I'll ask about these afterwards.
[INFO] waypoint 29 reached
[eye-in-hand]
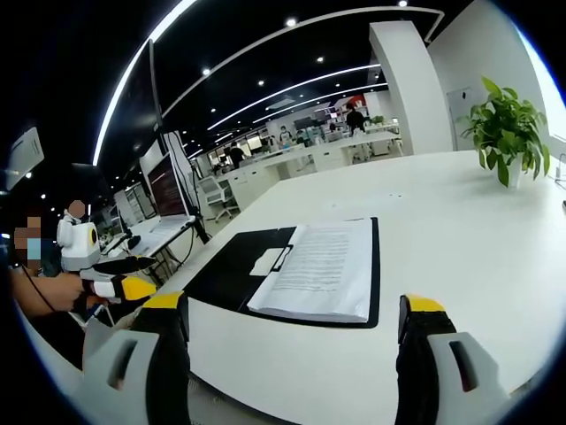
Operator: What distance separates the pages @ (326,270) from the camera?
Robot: 0.341 m
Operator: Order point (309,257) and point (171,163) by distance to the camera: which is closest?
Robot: point (309,257)
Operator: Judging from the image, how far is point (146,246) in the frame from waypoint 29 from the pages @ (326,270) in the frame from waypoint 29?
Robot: 0.605 m
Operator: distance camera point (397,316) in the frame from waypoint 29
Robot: 0.207 m
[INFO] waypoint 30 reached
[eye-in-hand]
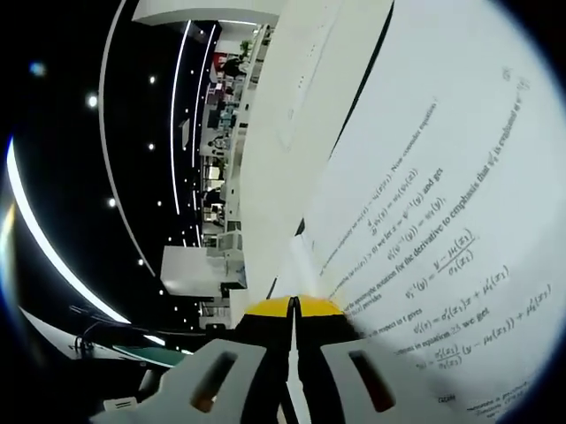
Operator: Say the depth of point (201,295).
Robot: 4.064 m
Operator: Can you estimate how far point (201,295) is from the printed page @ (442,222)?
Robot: 5.043 m
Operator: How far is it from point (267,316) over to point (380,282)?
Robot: 0.056 m
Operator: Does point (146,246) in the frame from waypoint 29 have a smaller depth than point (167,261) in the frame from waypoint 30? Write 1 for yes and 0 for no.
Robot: 1
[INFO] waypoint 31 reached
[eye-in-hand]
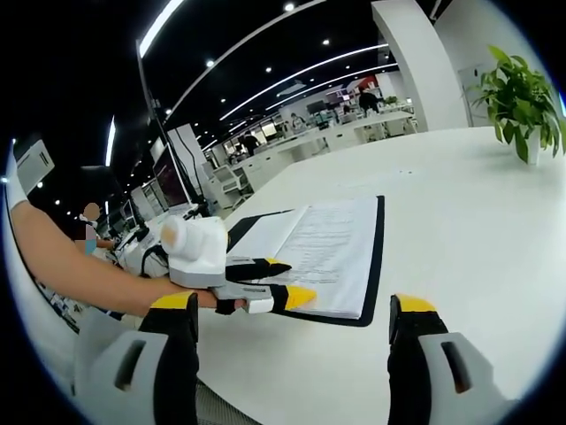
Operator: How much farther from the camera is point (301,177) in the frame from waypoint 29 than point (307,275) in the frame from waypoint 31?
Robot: 0.902 m
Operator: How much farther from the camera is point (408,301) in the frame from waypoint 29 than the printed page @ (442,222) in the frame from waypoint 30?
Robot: 0.069 m
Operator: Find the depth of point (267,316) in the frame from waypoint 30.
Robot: 0.082 m
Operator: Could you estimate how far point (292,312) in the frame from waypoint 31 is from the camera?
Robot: 0.240 m
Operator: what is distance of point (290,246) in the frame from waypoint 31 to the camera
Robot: 0.373 m
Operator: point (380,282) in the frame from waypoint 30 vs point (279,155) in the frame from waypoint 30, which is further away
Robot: point (279,155) in the frame from waypoint 30
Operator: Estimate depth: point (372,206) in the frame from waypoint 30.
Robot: 0.083 m
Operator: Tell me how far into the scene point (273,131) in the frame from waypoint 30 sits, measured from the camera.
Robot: 0.316 m
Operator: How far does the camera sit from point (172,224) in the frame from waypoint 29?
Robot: 0.600 m
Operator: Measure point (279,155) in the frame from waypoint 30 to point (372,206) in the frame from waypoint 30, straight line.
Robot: 0.218 m
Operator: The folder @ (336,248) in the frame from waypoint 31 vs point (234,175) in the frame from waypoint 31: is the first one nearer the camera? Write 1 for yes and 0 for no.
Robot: 1
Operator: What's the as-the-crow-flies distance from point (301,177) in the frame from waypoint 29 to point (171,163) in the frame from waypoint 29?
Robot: 0.817 m
